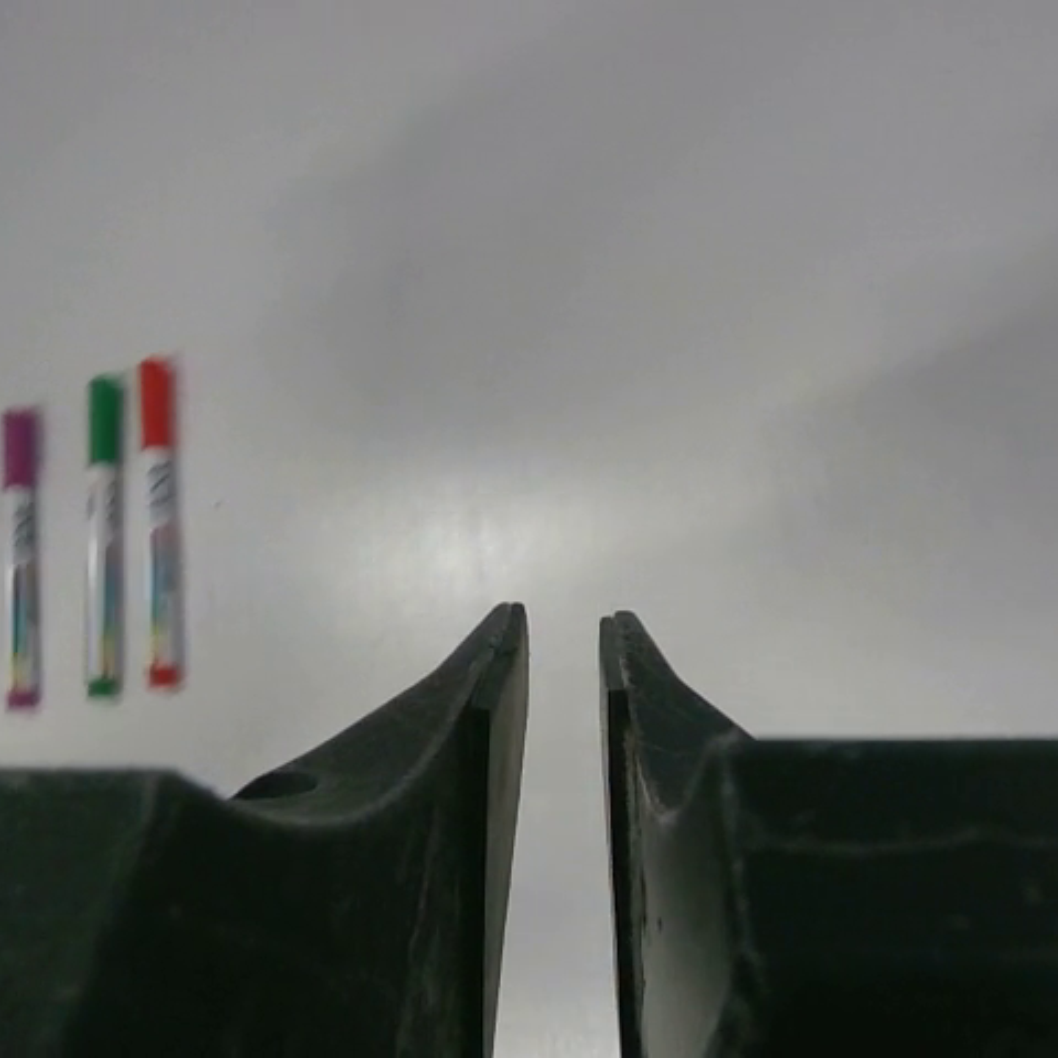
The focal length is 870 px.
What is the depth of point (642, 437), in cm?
29.3
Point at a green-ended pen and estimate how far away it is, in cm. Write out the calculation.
Location: (104, 391)
Edges: (104, 375), (104, 697)
Size in pixels = 697 - 375 = 322 px
Physical size ≈ 14.1 cm
Distance from the camera = focal length * physical size / size in pixels = 870 * 14.1 / 322 = 38.1 cm
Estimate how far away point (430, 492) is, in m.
0.319
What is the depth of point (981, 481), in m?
0.253
